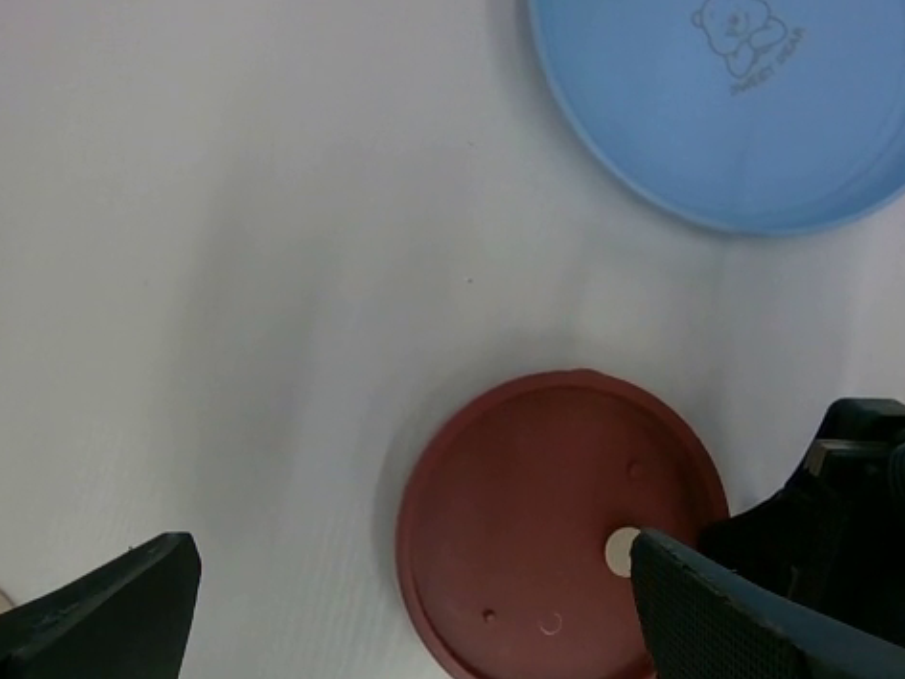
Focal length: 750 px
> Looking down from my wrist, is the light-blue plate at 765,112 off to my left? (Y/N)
N
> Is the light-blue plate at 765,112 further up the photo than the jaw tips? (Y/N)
Y
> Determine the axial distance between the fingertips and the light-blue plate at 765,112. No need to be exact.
Around 25 cm
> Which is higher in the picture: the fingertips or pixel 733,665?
The fingertips
